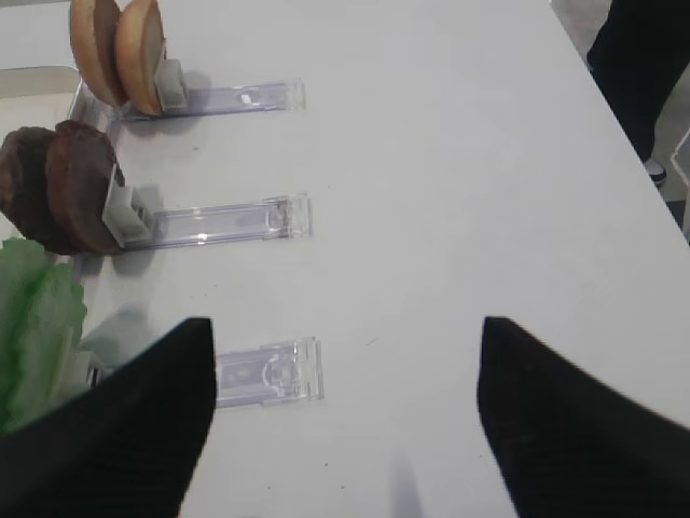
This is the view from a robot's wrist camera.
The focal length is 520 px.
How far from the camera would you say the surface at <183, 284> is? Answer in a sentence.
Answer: The surface at <183, 284> sits 34.5 cm from the camera.
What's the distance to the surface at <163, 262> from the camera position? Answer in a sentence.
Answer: The camera sees the surface at <163, 262> at a depth of 35.4 cm.
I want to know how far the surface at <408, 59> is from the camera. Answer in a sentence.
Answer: The depth of the surface at <408, 59> is 49.6 cm.
